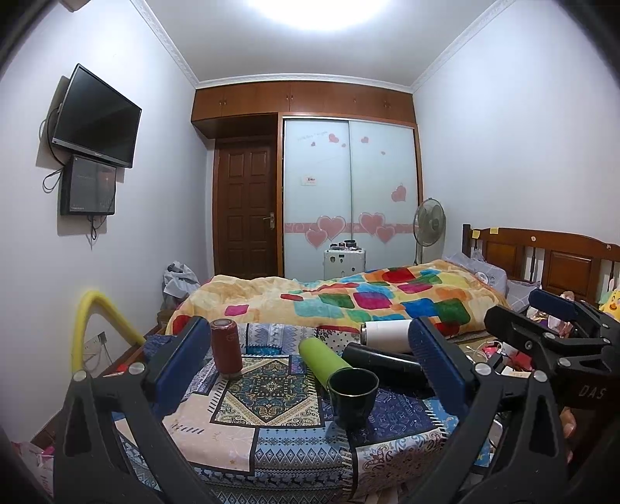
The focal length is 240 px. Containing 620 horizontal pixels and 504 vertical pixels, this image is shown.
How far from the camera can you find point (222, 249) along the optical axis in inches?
115.88

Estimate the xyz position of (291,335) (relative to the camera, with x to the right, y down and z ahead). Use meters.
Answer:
(-0.064, 0.273, 0.725)

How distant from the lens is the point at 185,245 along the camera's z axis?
7.416 feet

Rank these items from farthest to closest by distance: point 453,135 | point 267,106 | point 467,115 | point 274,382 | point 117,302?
1. point 267,106
2. point 453,135
3. point 467,115
4. point 117,302
5. point 274,382

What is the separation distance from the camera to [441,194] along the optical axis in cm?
201.5

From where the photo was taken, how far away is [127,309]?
47.49 inches

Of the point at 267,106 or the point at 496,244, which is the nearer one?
the point at 496,244

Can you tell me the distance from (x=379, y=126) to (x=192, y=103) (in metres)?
2.13

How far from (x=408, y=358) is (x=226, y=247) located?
286.5 cm

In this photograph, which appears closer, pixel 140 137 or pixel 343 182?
pixel 140 137

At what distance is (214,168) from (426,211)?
8.429 feet

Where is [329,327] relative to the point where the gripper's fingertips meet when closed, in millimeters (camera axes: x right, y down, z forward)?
(61, 227, 641)

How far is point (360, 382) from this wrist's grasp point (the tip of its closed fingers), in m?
0.27

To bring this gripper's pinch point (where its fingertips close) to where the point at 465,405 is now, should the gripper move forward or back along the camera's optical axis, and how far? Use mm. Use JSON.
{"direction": "back", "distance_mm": 76}

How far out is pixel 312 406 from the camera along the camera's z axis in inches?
13.80

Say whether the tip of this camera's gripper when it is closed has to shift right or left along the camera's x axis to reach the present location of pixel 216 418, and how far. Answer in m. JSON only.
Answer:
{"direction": "left", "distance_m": 0.157}

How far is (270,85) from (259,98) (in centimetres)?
20.9

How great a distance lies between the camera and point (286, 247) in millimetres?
2409

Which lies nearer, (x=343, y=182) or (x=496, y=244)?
(x=496, y=244)

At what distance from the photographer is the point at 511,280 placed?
1.10 metres

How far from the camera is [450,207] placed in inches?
74.82

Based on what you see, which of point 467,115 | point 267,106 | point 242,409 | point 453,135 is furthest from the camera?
point 267,106

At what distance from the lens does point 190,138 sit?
219.6 cm

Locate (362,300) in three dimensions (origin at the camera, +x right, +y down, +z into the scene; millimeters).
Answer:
(221, 219, 1005)

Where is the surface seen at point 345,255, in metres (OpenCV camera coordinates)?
(0.299, 0.047, 2.048)

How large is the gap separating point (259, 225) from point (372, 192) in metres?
1.43

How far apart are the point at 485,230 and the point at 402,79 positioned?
1.95 meters
